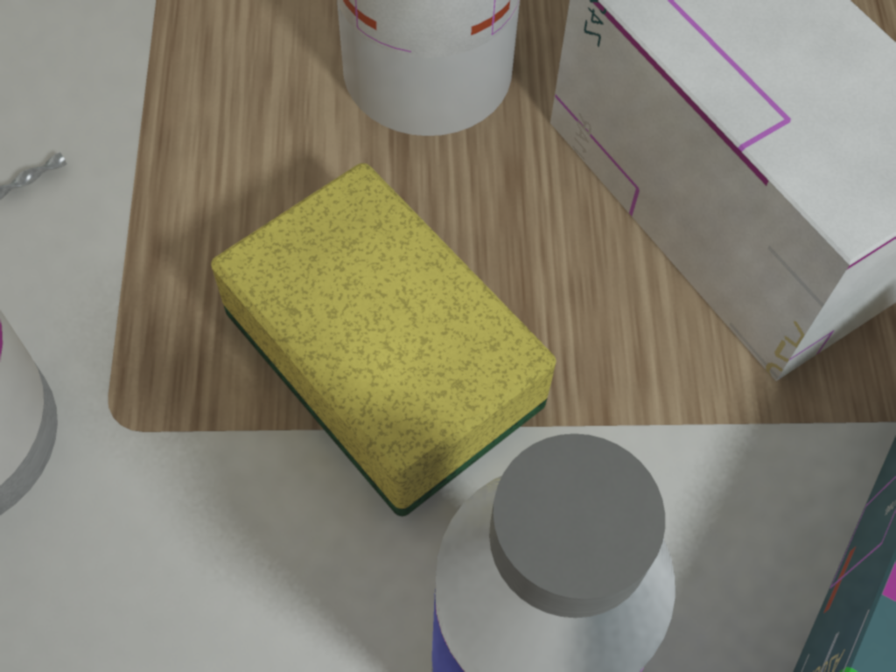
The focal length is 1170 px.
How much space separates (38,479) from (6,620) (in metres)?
0.041

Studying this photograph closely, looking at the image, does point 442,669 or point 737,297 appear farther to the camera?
point 737,297

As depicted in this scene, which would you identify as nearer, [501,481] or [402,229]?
[501,481]

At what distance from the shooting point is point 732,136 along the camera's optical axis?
315 millimetres

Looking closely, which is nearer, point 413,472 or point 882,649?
point 882,649

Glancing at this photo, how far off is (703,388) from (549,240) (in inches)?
2.74

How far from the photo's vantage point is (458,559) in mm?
229

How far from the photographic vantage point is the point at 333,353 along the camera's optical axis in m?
0.326

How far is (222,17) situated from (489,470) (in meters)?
0.198

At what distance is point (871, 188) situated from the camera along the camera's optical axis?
1.010 ft

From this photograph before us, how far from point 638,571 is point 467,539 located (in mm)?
41

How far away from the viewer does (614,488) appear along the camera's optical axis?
0.205m

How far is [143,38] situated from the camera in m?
0.418

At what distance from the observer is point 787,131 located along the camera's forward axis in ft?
1.037

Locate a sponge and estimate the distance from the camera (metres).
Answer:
[384, 336], 0.329 metres

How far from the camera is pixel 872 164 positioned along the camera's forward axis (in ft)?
1.023

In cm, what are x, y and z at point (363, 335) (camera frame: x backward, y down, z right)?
(-32.9, 0.0, -2.4)

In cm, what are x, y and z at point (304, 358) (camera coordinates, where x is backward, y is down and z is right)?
(-32.5, 0.6, -4.0)
